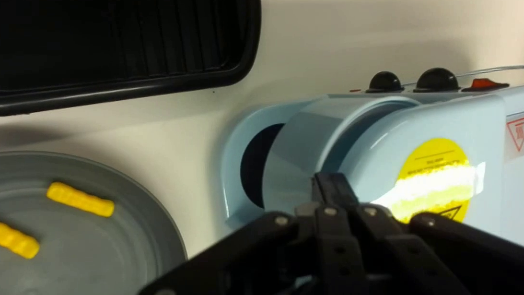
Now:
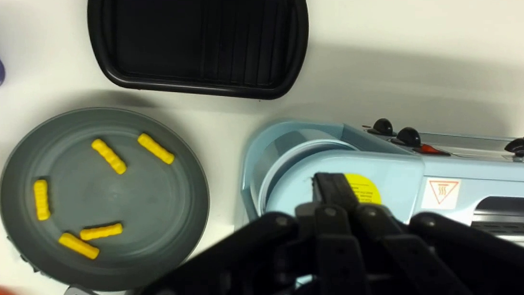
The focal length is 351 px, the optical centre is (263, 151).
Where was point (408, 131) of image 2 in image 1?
[434, 73]
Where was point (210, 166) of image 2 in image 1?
[169, 200]
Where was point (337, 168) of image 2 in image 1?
[412, 135]
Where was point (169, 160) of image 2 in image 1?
[108, 210]
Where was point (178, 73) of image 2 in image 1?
[86, 77]
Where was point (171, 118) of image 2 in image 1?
[92, 147]
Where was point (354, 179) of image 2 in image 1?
[436, 146]
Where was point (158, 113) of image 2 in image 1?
[71, 145]
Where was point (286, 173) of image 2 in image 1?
[342, 168]
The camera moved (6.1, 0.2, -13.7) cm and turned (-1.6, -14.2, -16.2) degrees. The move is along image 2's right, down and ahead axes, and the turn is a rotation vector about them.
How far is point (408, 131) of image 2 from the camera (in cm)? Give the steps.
Same point in image 1: (434, 73)
Lens distortion: small
With the camera's turn undone = (434, 73) rotated by (1.6, 14.2, 16.2) degrees = (581, 122)
Parallax in x = 581 − 408 = 173 px
Pixels from centre = 581 − 263 = 318 px
Depth = (focal length × move right − pixels from centre × move ahead) ÷ parallax = (351 × 6.1 − 318 × (-13.7)) ÷ 173 = (2141.1 − (-4356.6)) ÷ 173 = 6497.7 ÷ 173 = 37.6 cm
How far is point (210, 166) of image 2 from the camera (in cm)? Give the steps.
Same point in image 1: (169, 200)
Lens distortion: small
With the camera's turn undone = (169, 200) rotated by (1.6, 14.2, 16.2) degrees = (249, 173)
Parallax in x = 249 − 210 = 39 px
Pixels from centre = 249 − 263 = -14 px
Depth = (focal length × move right − pixels from centre × move ahead) ÷ parallax = (351 × 6.1 − (-14) × (-13.7)) ÷ 39 = (2141.1 − 191.8) ÷ 39 = 1949.3 ÷ 39 = 50.0 cm
